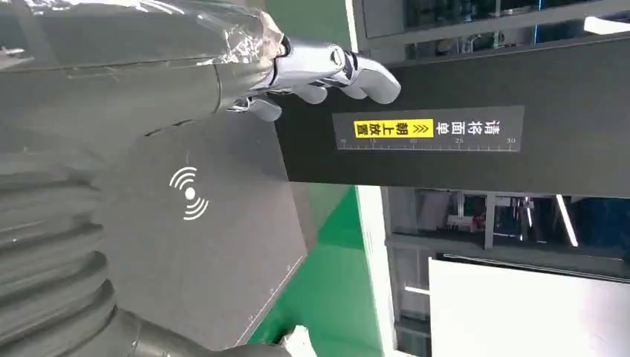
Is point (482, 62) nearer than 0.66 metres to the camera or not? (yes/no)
yes
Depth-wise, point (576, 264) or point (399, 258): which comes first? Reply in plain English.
Between point (399, 258) and point (576, 264), the nearer to the camera turns out to be point (576, 264).
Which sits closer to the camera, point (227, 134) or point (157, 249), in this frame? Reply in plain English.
Depth-wise, of point (227, 134) and point (157, 249), the nearer is point (157, 249).
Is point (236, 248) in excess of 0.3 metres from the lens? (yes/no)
yes
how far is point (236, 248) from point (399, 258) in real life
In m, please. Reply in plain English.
In the real scene, point (399, 258) and point (236, 248) are separated by 3.108 metres, point to point.
